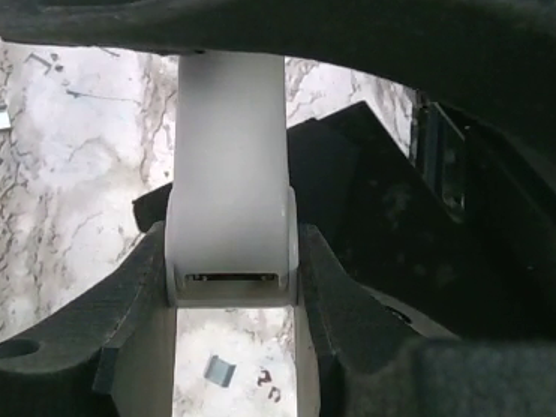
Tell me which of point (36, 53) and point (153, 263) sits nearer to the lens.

Point (153, 263), by the look of it.

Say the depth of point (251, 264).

Looks like 0.112 m.

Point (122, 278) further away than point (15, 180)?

No.

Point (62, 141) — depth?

About 0.315 m from the camera.

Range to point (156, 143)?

Depth: 0.346 m.

